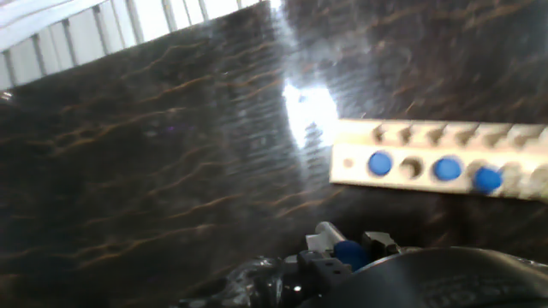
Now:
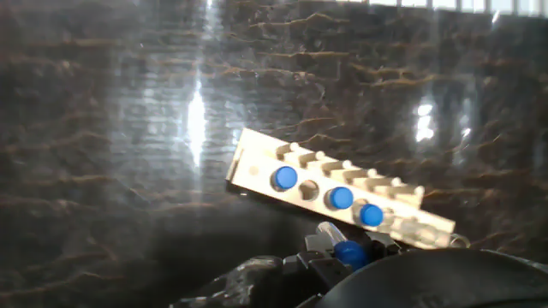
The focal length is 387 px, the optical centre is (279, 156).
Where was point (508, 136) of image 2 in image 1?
out of view
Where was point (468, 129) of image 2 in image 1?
out of view
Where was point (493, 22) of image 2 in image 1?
out of view
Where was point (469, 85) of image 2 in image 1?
out of view
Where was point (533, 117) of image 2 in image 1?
out of view
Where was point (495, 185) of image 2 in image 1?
out of view
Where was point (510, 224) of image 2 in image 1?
out of view
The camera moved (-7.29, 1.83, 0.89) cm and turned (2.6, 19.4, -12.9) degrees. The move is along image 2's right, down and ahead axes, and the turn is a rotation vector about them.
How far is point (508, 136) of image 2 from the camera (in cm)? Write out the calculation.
In image 1: out of view, so can't triangulate
Estimated depth ≈ 51.4 cm
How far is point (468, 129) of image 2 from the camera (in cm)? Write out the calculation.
In image 1: out of view, so can't triangulate
Estimated depth ≈ 50.0 cm
